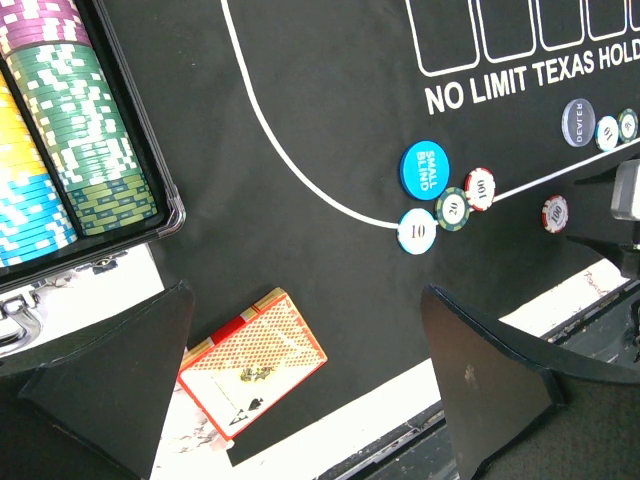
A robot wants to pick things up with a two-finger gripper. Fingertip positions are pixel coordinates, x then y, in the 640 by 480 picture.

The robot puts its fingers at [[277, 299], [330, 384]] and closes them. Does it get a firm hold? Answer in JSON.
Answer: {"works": false, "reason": "finger_hits_object"}

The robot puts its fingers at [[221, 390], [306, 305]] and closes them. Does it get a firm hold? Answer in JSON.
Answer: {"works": false, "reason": "finger_hits_object"}

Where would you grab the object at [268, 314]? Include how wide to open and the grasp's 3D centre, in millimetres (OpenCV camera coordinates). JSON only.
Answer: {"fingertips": [[180, 343], [246, 433]], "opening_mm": 88, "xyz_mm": [-77, 104, 278]}

